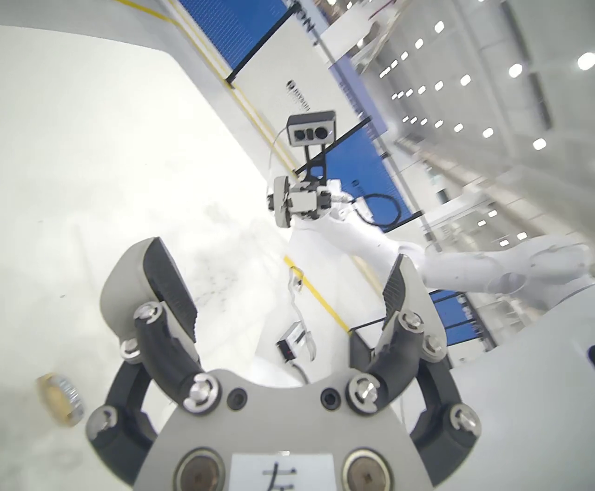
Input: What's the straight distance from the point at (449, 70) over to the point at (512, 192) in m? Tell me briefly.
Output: I'd say 3.17 m.
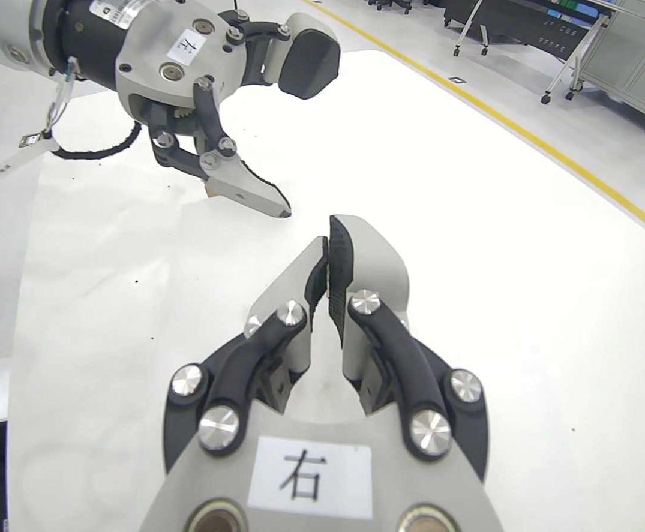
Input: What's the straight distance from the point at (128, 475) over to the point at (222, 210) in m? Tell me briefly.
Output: I'd say 0.22 m.
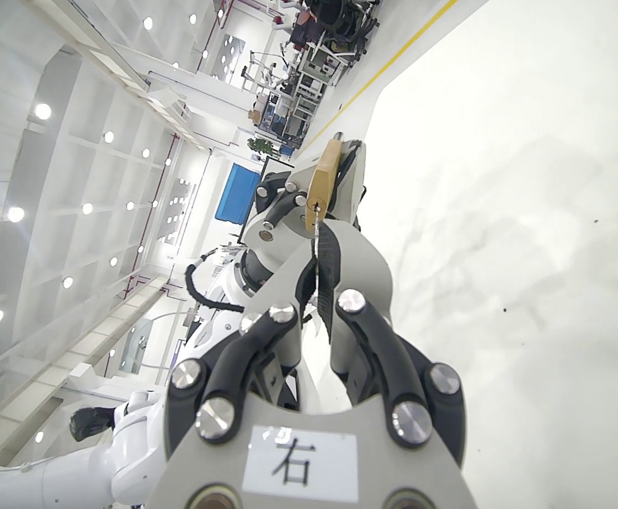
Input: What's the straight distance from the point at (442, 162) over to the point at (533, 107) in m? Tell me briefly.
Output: I'd say 0.10 m.
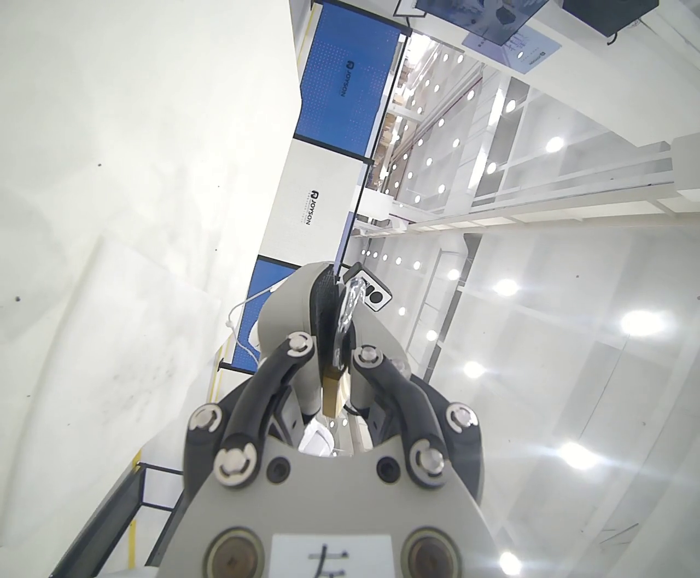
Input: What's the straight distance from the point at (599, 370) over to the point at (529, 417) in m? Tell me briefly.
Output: I'd say 1.94 m.
